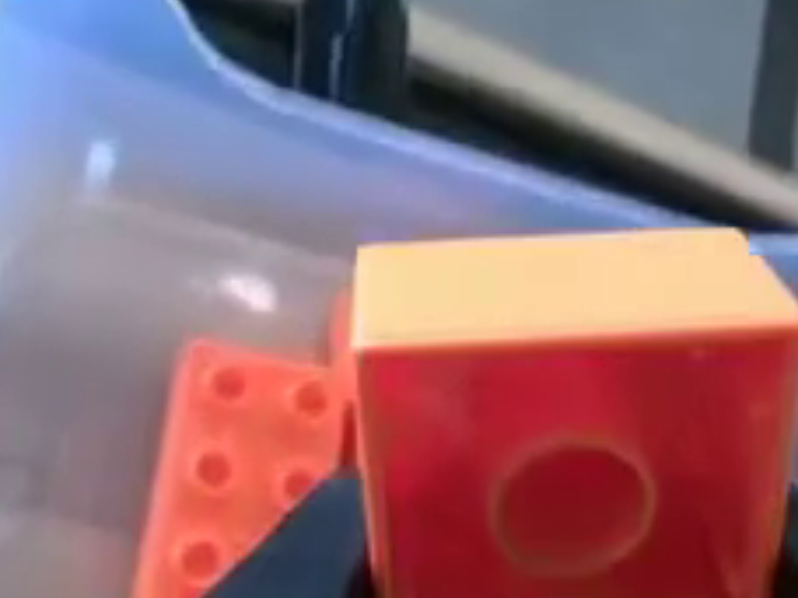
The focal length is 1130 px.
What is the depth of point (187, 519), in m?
0.205
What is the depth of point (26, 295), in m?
0.232
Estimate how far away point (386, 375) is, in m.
0.075
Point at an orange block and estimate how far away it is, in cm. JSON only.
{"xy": [572, 361], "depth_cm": 7.5}
